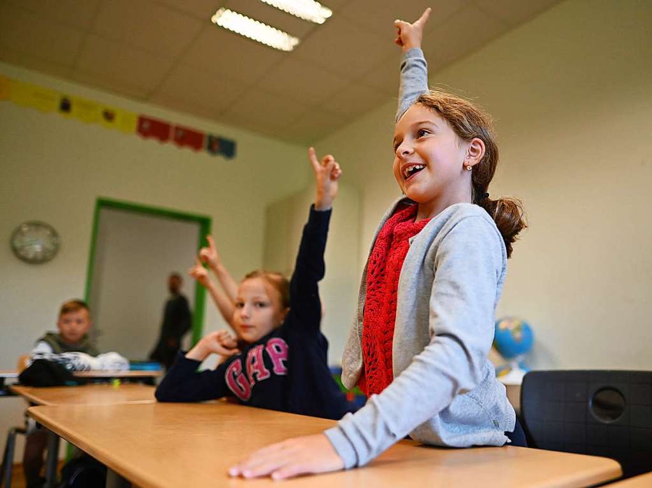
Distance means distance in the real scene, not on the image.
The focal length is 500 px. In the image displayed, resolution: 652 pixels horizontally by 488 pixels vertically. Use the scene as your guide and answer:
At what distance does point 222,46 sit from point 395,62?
1.23 meters

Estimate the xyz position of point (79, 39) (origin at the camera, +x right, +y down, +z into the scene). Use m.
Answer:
(-1.74, -1.44, 3.49)

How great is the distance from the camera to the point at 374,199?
13.6 feet

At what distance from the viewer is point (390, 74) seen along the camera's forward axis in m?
3.71

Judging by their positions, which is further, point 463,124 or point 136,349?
point 136,349

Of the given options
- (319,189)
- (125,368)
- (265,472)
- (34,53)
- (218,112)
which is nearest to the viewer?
(265,472)

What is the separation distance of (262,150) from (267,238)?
917 millimetres

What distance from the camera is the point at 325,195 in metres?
1.33

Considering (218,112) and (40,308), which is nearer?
(40,308)

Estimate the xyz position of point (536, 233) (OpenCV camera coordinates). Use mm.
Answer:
(1226, -59, 2891)

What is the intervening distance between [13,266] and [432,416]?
3924 mm

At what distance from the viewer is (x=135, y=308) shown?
20.3ft

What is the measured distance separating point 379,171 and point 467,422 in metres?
3.53

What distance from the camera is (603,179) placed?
8.53ft

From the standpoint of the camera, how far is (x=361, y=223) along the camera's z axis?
4.27 meters

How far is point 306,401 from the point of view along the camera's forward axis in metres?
1.49

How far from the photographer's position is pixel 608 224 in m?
2.54

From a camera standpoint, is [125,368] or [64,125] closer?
[125,368]

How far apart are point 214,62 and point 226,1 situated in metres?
0.72

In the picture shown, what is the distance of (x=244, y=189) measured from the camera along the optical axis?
4.88 m

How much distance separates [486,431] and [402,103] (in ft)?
2.42

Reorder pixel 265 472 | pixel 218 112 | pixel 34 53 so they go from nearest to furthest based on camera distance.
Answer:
1. pixel 265 472
2. pixel 34 53
3. pixel 218 112

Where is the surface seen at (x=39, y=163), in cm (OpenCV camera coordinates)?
(-223, -63, 387)
